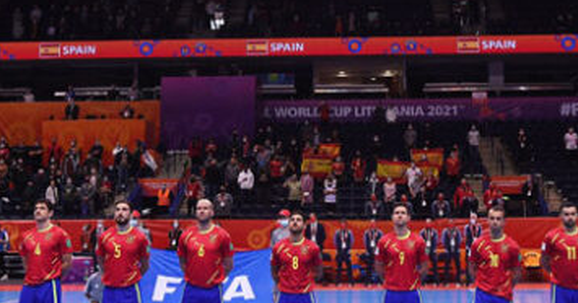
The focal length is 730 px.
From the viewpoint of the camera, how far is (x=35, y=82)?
38.6m

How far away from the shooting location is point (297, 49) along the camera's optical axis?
105 feet

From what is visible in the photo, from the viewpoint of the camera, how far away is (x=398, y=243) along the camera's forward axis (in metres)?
8.83

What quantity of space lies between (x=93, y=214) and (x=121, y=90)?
11.8 meters

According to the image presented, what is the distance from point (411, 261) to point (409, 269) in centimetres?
10

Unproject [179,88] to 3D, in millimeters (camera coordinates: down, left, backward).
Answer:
(-2618, 4552, -31676)

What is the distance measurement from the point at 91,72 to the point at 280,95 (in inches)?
381

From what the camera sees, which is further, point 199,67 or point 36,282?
point 199,67

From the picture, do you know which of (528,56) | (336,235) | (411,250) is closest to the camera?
(411,250)

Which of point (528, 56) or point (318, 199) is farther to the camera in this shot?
point (528, 56)

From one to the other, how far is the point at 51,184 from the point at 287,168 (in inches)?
327

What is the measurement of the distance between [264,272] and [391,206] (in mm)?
11378

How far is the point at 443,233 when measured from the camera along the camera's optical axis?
70.4ft

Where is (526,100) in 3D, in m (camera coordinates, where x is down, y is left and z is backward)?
(-2.35, -10.85, -32.60)

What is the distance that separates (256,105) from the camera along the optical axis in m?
32.8

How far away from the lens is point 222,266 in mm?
9152

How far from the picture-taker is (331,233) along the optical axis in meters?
23.2

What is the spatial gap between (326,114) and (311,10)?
26.4ft

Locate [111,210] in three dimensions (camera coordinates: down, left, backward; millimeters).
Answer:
(2046, 5973, -25340)

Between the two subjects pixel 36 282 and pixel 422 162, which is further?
pixel 422 162

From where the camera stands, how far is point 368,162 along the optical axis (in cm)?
2869

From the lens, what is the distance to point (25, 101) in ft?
112

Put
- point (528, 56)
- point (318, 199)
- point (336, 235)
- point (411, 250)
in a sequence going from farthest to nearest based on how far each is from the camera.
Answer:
point (528, 56) → point (318, 199) → point (336, 235) → point (411, 250)
